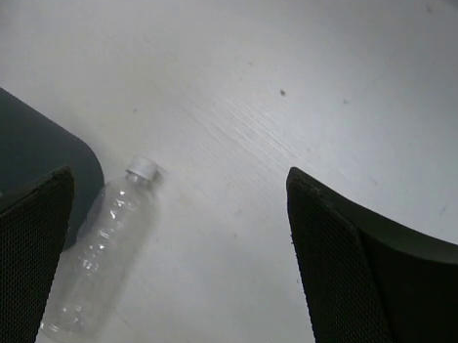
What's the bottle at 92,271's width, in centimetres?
My estimate is 7.4 centimetres.
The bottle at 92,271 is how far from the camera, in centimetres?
45.9 centimetres, roughly.
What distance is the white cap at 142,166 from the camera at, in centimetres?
45.0 centimetres, roughly.
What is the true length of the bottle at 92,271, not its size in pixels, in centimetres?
About 24.0 centimetres.
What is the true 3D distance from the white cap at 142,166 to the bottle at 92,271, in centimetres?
Straight line: 14.1 centimetres.
